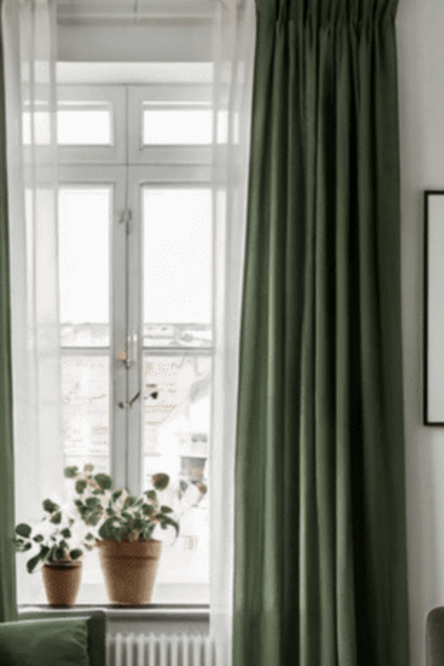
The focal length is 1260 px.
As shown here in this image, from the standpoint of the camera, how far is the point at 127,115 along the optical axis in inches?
178

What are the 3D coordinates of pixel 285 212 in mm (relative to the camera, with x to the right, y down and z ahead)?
(201, -384, 4185)

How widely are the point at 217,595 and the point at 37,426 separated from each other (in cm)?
80

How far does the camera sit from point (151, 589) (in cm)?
413

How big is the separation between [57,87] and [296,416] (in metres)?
1.41

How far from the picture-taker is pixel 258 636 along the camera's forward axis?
402 centimetres

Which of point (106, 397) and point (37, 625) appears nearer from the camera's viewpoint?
point (37, 625)

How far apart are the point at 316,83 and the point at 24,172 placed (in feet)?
3.26

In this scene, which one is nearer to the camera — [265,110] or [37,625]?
[37,625]

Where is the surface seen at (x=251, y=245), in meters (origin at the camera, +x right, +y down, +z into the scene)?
(0.09, -0.28, 4.16)

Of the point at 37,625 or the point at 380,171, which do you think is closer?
the point at 37,625

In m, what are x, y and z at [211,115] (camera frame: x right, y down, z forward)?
(-0.04, -0.75, 4.51)

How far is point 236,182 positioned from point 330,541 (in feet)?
3.97

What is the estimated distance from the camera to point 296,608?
403 cm

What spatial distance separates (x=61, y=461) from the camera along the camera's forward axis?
4114mm

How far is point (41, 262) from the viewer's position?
4.14 m

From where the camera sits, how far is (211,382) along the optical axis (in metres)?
4.21

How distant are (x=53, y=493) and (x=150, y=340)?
659mm

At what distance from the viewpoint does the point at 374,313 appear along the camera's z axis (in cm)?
416

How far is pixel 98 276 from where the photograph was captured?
4.43 meters

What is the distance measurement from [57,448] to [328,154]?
4.26 ft
